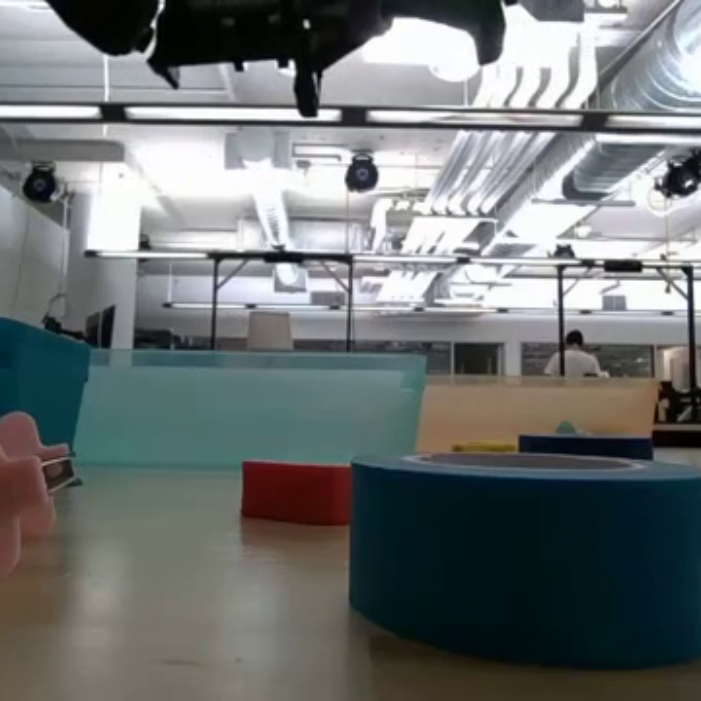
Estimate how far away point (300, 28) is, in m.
0.582
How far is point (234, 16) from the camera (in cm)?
56.0
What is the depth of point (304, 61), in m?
0.593
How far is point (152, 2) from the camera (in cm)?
55.1
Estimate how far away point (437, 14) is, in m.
0.543
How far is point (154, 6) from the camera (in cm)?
55.1
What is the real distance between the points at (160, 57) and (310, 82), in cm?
14.7
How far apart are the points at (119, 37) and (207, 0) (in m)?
0.085
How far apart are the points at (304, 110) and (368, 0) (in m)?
0.117
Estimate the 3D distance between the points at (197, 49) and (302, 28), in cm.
9.8
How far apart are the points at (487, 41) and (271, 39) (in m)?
0.193
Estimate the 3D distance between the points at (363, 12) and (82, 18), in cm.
24.2
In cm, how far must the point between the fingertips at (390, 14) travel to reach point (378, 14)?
1.5
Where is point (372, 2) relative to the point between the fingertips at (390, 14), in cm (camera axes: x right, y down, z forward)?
-1.6, -0.6, -0.8
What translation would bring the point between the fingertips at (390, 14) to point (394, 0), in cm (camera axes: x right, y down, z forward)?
0.1, 0.0, -2.2
